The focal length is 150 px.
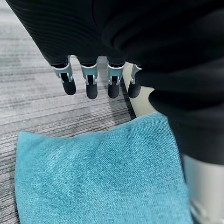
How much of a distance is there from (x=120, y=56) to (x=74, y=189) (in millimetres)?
163

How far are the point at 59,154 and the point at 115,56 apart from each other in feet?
0.565

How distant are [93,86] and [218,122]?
14.7cm

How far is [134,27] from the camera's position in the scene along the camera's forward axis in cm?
5.8

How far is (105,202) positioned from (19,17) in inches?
6.88

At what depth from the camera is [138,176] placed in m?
0.153

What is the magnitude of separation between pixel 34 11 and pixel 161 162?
0.155m

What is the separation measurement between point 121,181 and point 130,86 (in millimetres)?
108

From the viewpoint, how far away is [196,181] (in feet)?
0.219

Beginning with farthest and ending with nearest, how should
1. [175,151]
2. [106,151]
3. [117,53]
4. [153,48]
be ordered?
[106,151], [175,151], [117,53], [153,48]

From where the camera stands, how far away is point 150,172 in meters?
0.150

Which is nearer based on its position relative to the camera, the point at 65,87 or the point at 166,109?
the point at 166,109

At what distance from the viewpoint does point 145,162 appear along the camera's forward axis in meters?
0.156

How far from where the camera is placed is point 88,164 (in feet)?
0.605

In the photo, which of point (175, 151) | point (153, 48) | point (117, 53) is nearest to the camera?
point (153, 48)

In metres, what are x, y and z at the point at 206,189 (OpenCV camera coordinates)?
(0.042, 0.035, 0.064)

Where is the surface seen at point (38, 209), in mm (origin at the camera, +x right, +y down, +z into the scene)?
(-103, 137, 197)

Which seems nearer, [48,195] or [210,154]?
[210,154]

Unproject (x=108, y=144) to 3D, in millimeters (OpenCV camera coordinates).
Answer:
(-4, 42, 186)

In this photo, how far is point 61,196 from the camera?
0.603ft

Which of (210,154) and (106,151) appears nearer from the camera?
(210,154)

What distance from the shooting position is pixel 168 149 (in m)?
0.153

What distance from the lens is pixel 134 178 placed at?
0.154 m
